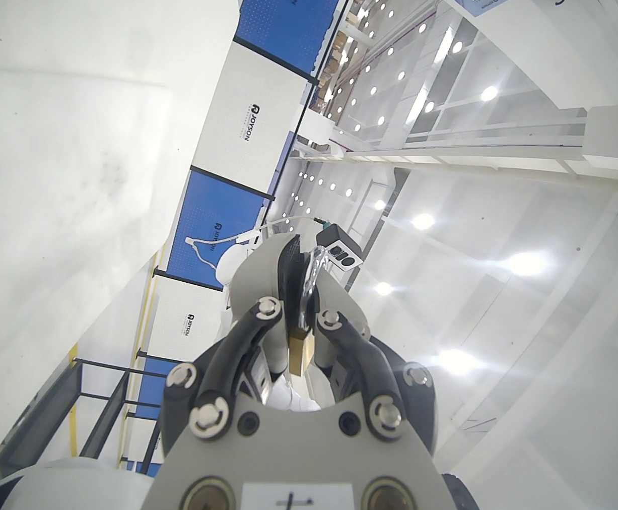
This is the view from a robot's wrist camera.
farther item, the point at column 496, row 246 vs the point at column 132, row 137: The point at column 496, row 246.
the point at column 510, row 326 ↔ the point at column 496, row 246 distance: 1.8 meters.
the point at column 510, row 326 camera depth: 5.1 meters.
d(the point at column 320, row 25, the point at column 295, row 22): 0.3 meters.
